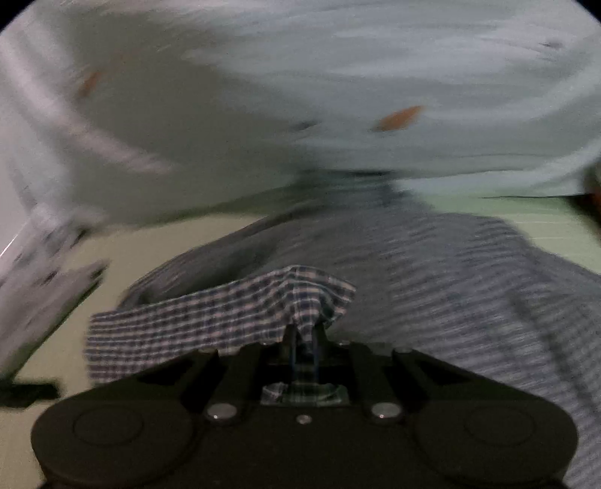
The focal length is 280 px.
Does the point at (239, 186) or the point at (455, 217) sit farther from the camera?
The point at (239, 186)
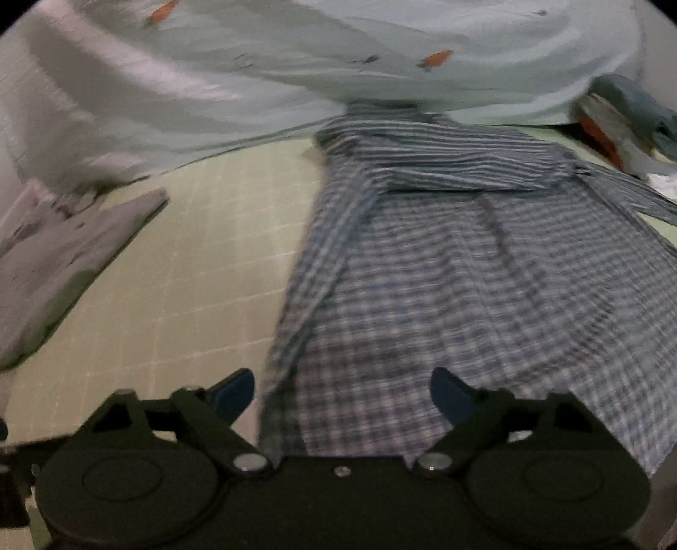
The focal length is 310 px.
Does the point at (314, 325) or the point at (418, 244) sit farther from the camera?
The point at (418, 244)
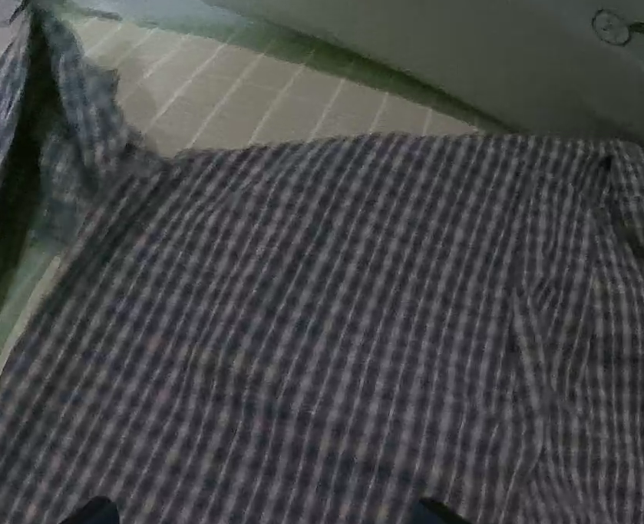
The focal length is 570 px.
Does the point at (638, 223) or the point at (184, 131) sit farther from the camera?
The point at (184, 131)
